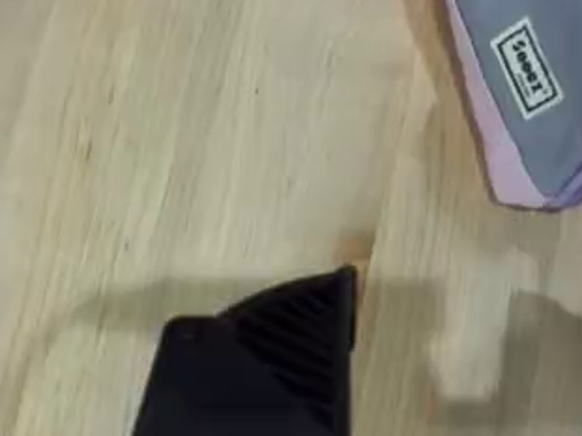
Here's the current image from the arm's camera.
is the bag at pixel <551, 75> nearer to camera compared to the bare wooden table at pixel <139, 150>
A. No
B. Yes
B. Yes
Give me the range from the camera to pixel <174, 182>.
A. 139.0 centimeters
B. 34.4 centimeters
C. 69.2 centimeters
B. 34.4 centimeters
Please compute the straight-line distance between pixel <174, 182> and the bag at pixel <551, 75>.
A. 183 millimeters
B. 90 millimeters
A. 183 millimeters
